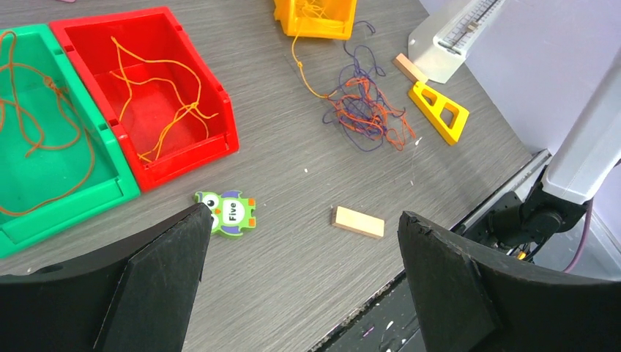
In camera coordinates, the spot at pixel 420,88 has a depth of 597 mm.
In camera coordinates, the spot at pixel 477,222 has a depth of 530 mm.
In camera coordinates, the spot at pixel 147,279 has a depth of 91 mm.
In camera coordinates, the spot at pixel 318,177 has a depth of 453 mm.
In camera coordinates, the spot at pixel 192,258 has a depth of 125 mm.
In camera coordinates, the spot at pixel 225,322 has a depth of 338 mm.
